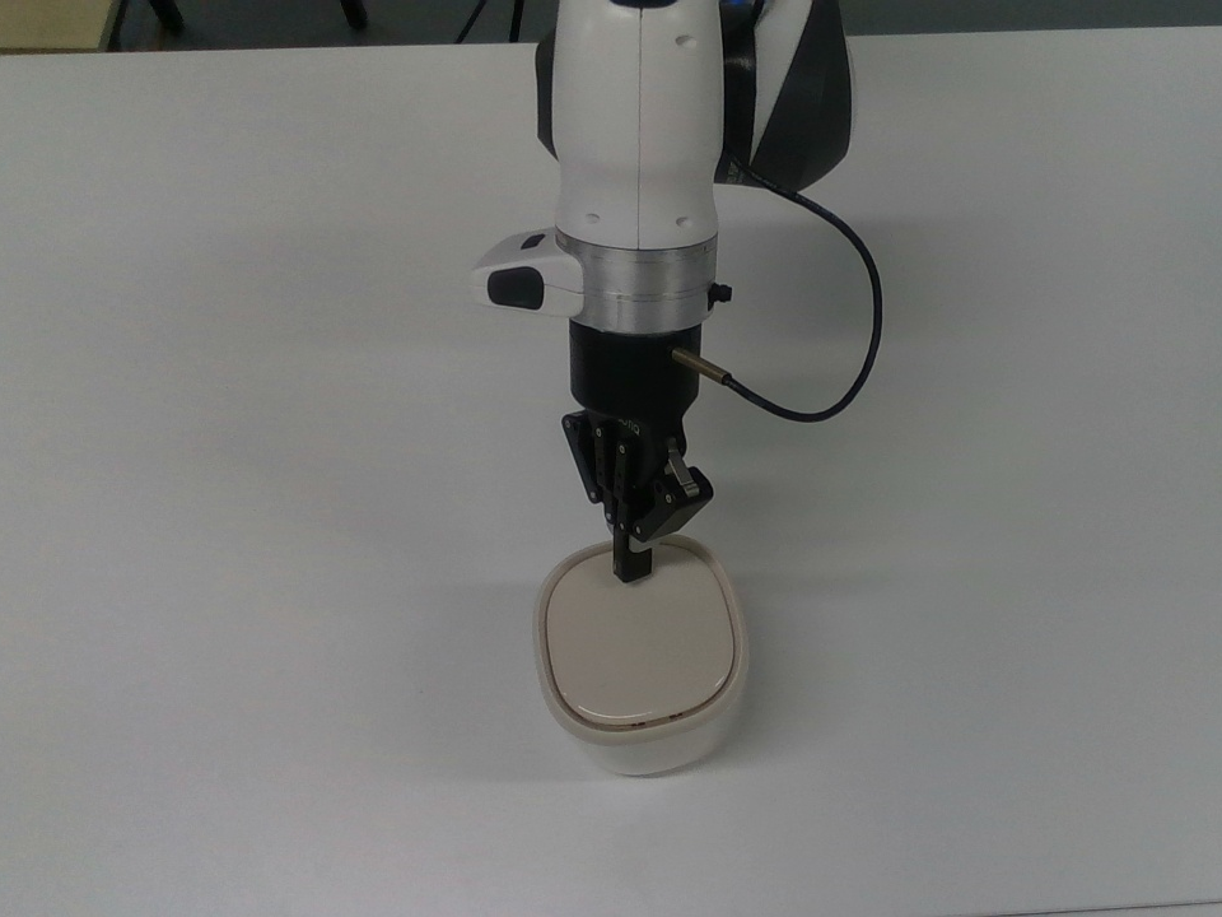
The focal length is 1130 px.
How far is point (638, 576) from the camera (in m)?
0.712
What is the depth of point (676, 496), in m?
0.639
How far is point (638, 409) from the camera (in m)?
0.630
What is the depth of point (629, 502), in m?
0.677
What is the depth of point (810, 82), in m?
0.635
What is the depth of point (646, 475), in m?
0.661
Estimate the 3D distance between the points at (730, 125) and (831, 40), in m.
0.076
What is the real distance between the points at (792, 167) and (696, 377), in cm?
13.5
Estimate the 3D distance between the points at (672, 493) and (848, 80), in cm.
25.8
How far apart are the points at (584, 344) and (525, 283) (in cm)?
4.6
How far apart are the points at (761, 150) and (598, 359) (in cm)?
15.5
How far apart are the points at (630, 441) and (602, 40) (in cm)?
22.5
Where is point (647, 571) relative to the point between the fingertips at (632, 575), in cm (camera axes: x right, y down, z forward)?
1.1, -0.3, -1.0
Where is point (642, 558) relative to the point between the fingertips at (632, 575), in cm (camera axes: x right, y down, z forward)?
0.9, -1.2, -2.0
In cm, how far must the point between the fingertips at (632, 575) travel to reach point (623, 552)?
2.7
